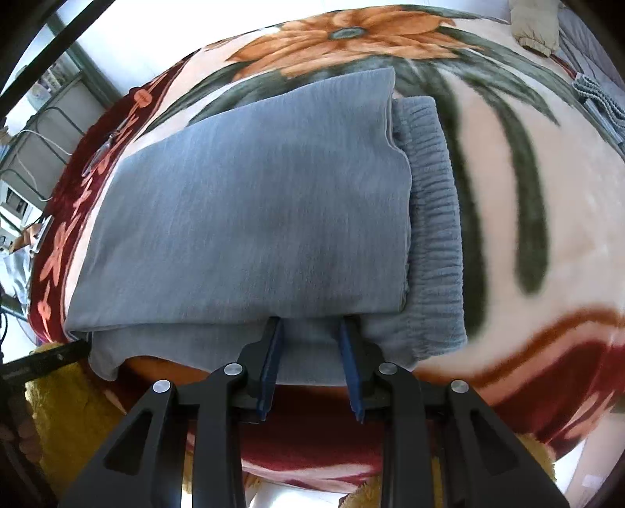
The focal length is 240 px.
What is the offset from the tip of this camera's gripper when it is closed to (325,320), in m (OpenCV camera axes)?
(0.005, -0.009, -0.017)

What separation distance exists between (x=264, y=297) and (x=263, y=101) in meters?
0.13

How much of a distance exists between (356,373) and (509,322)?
0.10 metres

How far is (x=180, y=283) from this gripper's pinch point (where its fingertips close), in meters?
0.09

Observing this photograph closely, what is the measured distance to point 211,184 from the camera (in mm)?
137

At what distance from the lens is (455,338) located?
89 millimetres

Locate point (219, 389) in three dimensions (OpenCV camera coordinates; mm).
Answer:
(-30, 41, 66)

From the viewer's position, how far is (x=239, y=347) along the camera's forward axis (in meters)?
0.12

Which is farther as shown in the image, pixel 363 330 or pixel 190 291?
pixel 190 291

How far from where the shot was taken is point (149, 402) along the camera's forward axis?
5.5 cm

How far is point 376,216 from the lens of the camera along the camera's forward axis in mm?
105

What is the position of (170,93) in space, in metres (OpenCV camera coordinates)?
(-0.334, -0.393, 0.381)

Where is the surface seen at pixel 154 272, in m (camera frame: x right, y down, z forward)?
(-0.110, 0.007, 0.141)

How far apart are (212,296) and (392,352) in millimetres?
98

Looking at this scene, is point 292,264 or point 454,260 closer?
point 454,260

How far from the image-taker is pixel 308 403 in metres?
0.12

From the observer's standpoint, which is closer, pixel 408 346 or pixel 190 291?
pixel 408 346

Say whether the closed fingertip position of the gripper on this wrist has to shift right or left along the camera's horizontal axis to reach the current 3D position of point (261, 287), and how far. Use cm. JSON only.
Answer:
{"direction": "left", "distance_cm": 2.7}

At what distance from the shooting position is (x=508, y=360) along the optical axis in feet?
0.32

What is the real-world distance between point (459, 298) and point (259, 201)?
0.360ft

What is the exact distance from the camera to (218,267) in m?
0.13

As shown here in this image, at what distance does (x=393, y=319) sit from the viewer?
10.3 cm

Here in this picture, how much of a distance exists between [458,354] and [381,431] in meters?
0.06

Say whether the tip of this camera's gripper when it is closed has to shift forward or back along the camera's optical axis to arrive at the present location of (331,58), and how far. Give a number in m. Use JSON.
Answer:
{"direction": "forward", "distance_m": 0.096}

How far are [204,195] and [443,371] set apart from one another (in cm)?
17.5
